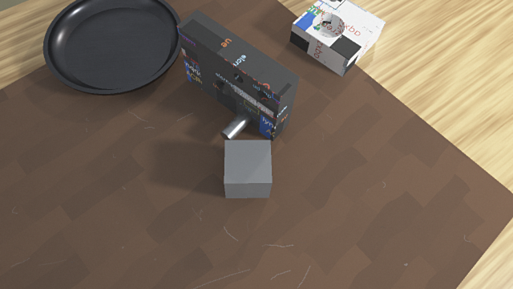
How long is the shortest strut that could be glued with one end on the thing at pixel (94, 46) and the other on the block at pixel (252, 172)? 10 cm.
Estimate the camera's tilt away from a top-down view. 26 degrees.
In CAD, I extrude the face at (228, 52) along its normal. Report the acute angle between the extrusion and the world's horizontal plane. 90 degrees.
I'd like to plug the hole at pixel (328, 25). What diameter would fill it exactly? 3 cm.
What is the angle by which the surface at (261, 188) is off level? 90 degrees.
